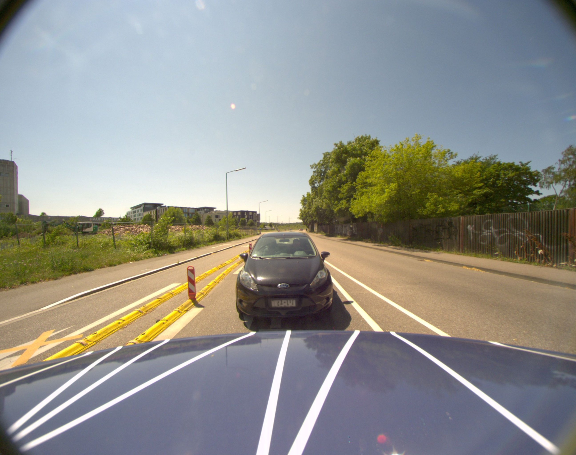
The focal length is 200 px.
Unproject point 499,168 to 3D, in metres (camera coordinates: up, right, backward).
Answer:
(13.49, 46.38, -44.60)

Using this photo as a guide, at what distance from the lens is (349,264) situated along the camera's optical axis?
9.16 meters

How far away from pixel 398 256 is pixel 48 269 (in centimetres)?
1566

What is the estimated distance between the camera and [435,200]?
12.3 m

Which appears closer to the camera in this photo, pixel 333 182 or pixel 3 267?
pixel 3 267

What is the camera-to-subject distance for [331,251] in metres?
14.3

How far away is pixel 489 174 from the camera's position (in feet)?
147

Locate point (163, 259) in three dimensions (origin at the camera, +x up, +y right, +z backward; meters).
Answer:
(-1.64, -6.95, -11.16)

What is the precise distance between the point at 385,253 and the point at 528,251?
6.26 m

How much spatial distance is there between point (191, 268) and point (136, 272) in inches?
77.3

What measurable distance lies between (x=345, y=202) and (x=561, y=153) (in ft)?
207

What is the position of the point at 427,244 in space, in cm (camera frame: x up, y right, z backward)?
(-94, 912, -1331)

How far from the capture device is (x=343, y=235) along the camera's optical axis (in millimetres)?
29232

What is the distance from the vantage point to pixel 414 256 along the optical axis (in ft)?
36.9

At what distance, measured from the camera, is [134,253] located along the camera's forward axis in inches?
455

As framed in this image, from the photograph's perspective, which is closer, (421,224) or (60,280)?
(60,280)

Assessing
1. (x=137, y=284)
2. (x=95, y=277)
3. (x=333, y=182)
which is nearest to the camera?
(x=137, y=284)

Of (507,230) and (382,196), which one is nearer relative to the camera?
(507,230)

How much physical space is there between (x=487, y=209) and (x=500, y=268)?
51927mm

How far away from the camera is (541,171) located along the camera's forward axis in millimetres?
49719

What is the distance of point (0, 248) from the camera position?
13.8 metres

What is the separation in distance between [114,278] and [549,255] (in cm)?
1556

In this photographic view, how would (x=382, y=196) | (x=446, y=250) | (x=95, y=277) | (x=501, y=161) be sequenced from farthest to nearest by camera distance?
1. (x=501, y=161)
2. (x=382, y=196)
3. (x=446, y=250)
4. (x=95, y=277)
